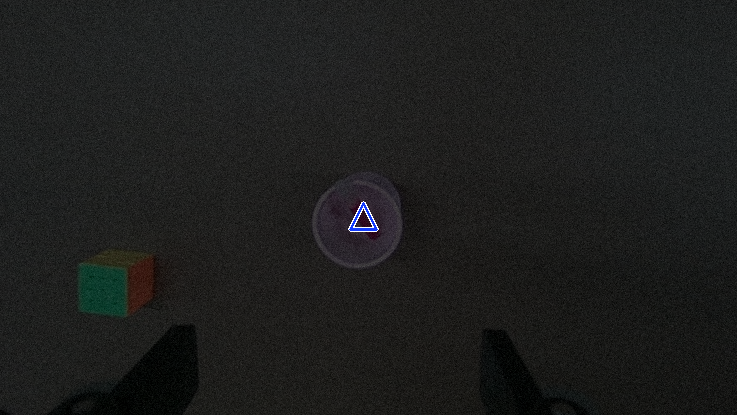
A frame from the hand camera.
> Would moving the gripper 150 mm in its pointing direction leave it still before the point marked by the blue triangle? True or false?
true
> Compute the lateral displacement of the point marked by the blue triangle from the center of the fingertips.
right by 4 mm
